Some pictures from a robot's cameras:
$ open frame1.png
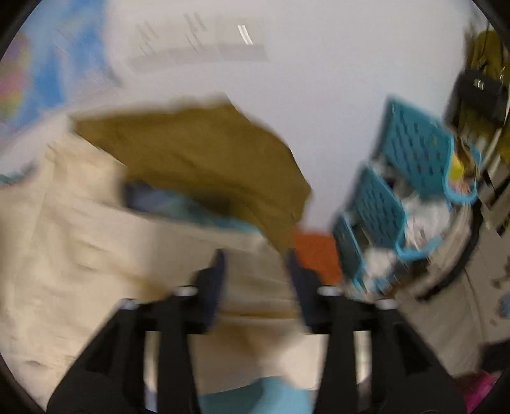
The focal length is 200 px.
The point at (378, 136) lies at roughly eleven inches from the camera.
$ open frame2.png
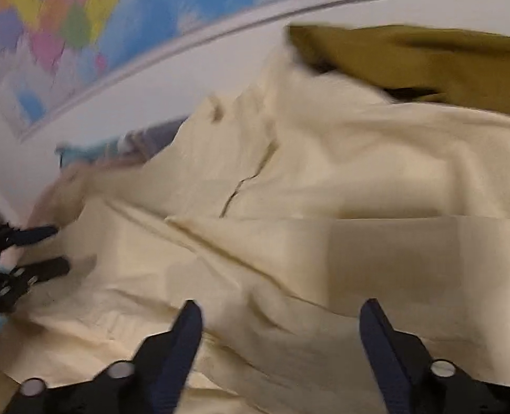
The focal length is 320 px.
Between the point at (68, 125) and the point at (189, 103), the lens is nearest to the point at (189, 103).
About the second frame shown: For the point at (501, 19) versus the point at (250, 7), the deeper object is the point at (250, 7).
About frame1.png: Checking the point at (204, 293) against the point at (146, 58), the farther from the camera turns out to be the point at (146, 58).
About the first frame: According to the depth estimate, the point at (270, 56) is eight inches from the camera.
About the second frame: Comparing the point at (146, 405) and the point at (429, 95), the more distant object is the point at (429, 95).
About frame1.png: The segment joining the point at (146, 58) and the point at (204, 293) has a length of eleven inches.
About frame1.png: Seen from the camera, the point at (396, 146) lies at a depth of eleven inches.
